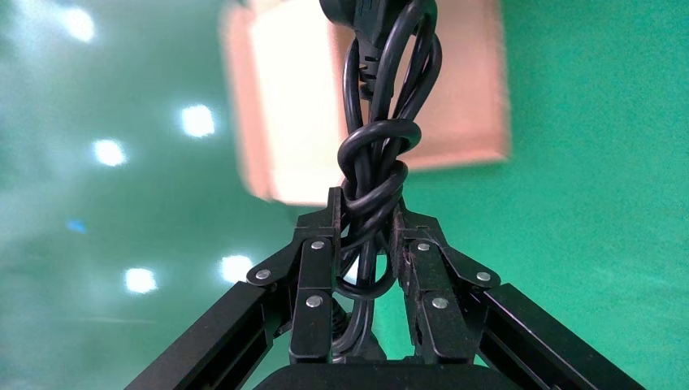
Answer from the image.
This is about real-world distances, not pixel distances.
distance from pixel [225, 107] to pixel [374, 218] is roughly 47.7 cm
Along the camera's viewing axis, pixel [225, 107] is 55.4 cm out.
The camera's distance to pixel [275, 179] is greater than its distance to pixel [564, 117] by 15.8 cm.
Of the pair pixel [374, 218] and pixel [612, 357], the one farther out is pixel [612, 357].
